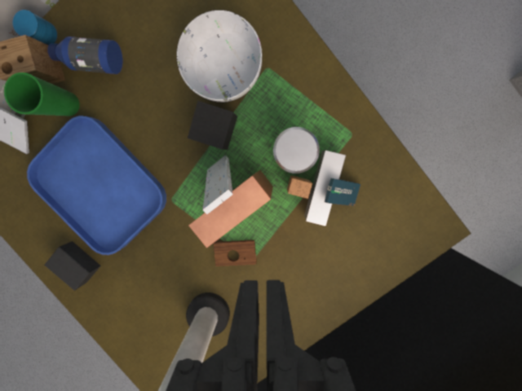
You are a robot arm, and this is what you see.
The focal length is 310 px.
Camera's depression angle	82°
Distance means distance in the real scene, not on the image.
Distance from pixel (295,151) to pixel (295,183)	70 millimeters
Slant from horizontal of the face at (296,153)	0°
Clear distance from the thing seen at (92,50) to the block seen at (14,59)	6 millimeters
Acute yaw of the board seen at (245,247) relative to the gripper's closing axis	3°
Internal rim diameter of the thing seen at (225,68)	143 millimeters
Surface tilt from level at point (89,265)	90°
